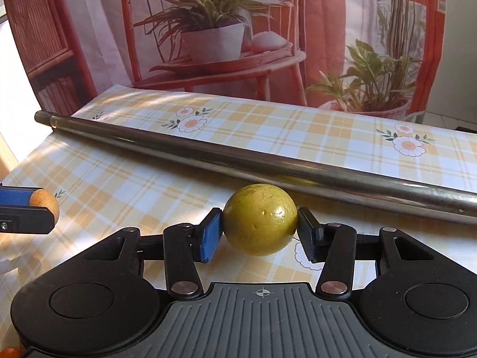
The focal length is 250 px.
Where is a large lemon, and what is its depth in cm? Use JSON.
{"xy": [261, 214], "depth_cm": 12.7}
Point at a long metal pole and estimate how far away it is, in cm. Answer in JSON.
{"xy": [323, 180], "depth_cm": 19.3}
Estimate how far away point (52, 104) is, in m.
0.496
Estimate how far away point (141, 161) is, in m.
0.271
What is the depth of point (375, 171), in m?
0.225
